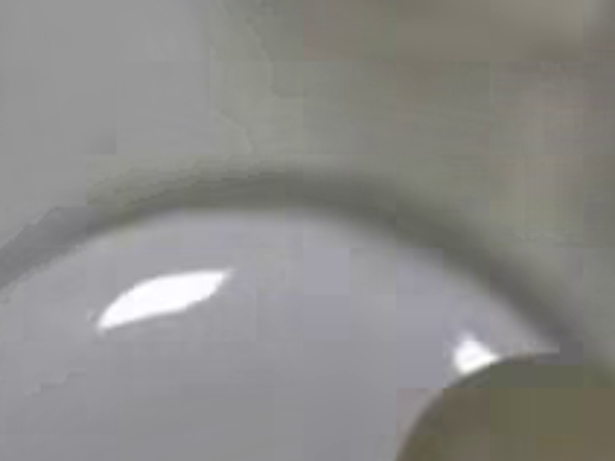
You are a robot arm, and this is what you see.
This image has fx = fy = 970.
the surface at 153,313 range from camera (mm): 399
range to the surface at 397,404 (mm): 398
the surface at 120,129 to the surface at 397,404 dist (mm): 161
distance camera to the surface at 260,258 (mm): 396
